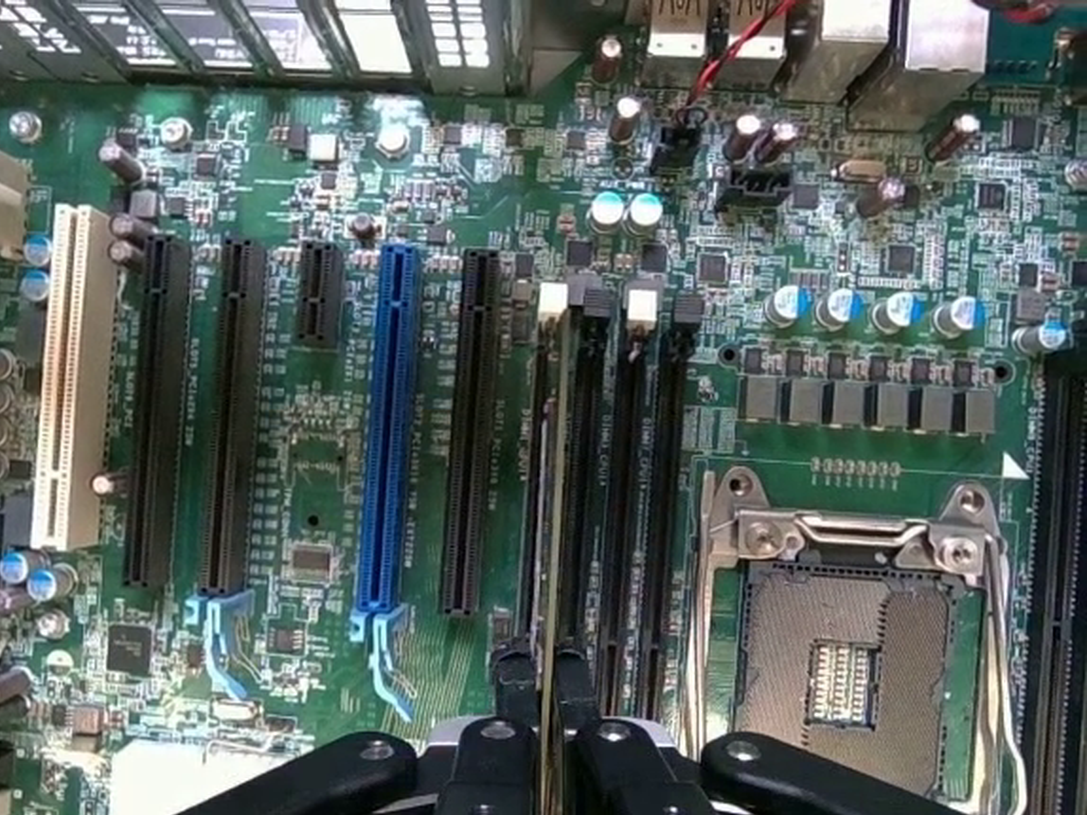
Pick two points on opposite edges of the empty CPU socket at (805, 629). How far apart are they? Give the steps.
Physical size ~ 7.2 cm
Edge pixels: (692, 622), (983, 642)
Apparent size = sqrt((983 - 692)**2 + (642 - 622)**2) = 292 px
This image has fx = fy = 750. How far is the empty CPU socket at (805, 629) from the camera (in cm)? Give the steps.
Distance from the camera = focal length * physical size / apparent size = 750 * 7.2 / 292 = 18.5 cm
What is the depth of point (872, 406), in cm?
17.8
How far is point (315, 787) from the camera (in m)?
0.092
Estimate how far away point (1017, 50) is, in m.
0.176
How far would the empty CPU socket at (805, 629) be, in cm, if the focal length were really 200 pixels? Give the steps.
Distance from the camera = focal length * physical size / apparent size = 200 * 7.2 / 292 = 4.9 cm
